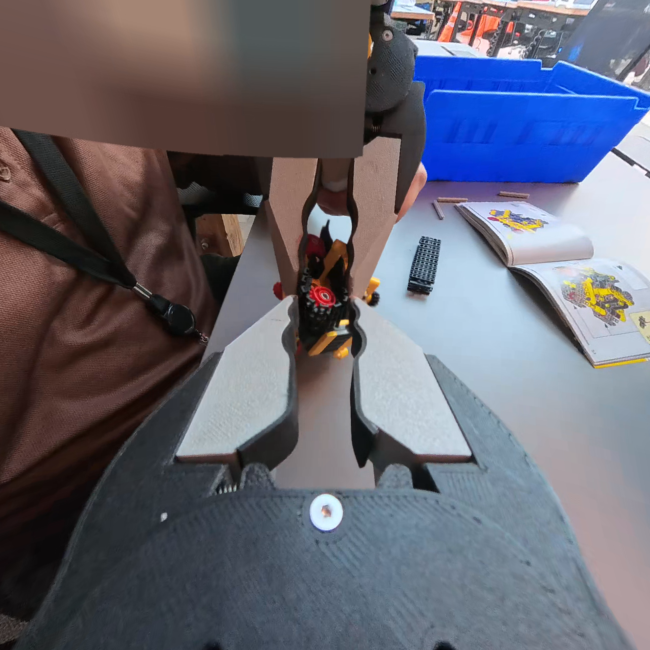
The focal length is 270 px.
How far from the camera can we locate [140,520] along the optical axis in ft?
0.17

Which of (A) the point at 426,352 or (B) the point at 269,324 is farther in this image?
(A) the point at 426,352

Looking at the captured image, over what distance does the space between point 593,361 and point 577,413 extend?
0.05 meters

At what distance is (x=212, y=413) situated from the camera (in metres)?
0.07

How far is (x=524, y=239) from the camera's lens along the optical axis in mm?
286

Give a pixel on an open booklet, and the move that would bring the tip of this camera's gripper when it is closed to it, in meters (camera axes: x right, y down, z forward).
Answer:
(562, 267), offset (0.228, -0.041, 0.108)

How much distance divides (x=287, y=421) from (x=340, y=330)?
0.09m

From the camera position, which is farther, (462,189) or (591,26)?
(591,26)

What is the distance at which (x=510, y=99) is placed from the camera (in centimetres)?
30.8

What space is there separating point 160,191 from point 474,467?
339 mm

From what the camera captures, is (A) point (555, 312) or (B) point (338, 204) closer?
(B) point (338, 204)

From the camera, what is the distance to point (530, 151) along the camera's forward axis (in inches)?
14.19

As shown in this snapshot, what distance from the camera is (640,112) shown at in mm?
325

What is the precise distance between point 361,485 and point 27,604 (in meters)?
0.31

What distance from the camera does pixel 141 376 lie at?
235mm

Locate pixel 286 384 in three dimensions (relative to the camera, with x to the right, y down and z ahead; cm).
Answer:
(-1.1, 1.8, 8.2)

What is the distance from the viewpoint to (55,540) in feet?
0.78

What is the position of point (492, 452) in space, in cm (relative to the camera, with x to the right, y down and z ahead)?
(3.9, 3.0, 6.4)
